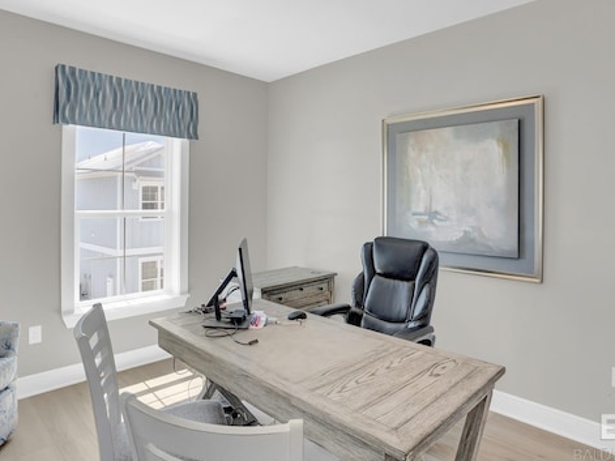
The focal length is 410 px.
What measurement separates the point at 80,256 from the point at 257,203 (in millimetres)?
1714

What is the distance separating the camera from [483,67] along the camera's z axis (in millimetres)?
2722

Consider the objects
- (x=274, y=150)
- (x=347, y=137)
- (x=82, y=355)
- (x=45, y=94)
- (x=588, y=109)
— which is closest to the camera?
(x=82, y=355)

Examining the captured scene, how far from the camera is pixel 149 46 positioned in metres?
3.24

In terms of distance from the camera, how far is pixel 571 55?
237 cm

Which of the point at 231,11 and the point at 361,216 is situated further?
the point at 361,216

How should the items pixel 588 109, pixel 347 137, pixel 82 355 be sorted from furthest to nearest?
1. pixel 347 137
2. pixel 588 109
3. pixel 82 355

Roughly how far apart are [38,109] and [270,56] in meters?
1.83

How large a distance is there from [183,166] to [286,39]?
4.59 feet

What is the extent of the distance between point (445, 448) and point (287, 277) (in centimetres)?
164

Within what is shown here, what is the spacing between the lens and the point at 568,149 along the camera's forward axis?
241 cm

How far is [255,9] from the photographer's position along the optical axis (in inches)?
103

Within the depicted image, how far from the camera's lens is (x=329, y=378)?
1420 mm

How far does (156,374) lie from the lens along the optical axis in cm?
327

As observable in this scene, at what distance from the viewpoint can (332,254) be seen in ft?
12.1

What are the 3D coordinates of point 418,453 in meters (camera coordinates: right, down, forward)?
(0.29, 0.58, 1.09)

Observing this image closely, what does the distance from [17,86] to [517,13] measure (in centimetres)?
334

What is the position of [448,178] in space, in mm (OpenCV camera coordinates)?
(989, -371, 2868)

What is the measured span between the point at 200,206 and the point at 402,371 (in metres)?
2.70

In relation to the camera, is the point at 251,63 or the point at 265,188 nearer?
the point at 251,63

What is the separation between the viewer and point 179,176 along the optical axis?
11.8 ft

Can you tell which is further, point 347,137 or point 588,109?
point 347,137

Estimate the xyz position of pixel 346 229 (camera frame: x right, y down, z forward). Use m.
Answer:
(0.34, -0.02, 3.56)
